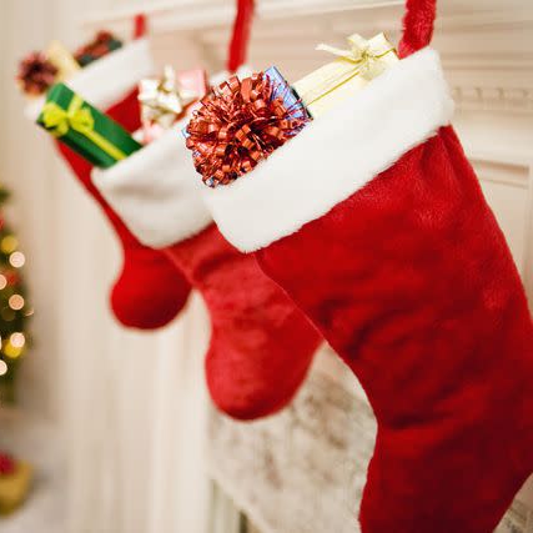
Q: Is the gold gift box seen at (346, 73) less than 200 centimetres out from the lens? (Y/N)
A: Y
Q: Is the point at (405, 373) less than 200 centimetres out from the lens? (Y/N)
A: Y
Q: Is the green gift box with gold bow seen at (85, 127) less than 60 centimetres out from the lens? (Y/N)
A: N
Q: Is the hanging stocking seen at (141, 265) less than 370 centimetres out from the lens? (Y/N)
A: Y
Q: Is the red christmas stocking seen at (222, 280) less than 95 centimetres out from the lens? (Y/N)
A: N
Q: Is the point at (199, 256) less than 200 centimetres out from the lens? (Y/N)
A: Y
